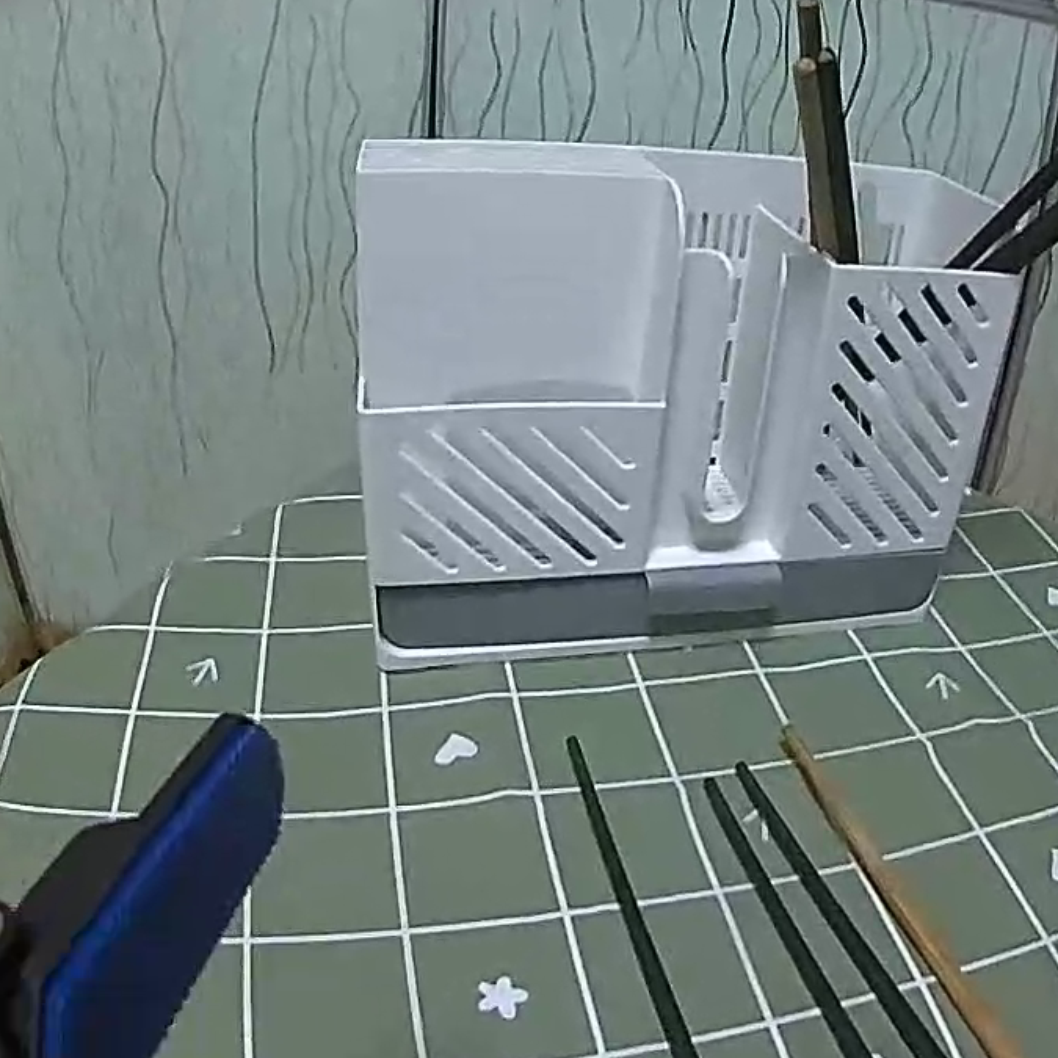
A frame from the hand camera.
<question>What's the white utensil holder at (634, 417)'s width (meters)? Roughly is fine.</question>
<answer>0.24 m</answer>
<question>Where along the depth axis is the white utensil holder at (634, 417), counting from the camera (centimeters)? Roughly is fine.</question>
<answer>33 cm</answer>
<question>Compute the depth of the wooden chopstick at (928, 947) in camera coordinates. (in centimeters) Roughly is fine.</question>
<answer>26 cm</answer>
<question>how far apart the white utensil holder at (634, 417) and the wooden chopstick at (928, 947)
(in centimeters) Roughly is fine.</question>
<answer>20 cm</answer>
